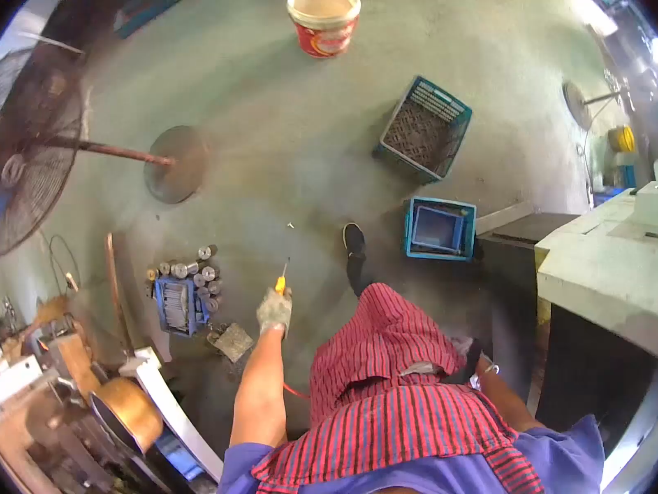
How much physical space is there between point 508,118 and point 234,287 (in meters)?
1.83

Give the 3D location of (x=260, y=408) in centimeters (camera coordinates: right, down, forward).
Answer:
(-9.6, 22.7, 29.7)

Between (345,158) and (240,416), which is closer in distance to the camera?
(240,416)

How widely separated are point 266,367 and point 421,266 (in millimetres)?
929

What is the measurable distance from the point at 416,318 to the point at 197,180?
1.16 metres

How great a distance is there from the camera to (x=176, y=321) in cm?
111.4

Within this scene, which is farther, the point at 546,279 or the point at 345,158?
the point at 345,158

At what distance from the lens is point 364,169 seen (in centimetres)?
117.9

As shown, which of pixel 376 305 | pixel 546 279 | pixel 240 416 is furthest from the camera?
pixel 376 305

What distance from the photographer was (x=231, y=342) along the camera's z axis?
1.22 m

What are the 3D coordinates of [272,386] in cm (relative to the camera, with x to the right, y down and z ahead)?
(-9.1, 22.6, 36.3)

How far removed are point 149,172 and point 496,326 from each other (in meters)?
1.97

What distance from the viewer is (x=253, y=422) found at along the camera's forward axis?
0.27 metres

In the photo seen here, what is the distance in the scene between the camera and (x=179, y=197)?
115.0 centimetres

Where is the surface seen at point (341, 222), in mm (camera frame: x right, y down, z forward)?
(57, -113, 1172)

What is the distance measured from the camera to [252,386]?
1.108 feet

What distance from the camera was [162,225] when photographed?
119.3cm

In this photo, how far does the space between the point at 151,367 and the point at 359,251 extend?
94.8cm

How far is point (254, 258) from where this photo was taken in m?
1.19

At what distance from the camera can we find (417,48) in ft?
3.30

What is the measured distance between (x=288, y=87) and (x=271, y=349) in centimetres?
113.7

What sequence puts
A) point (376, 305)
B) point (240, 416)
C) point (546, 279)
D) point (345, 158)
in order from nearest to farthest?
point (240, 416), point (546, 279), point (376, 305), point (345, 158)
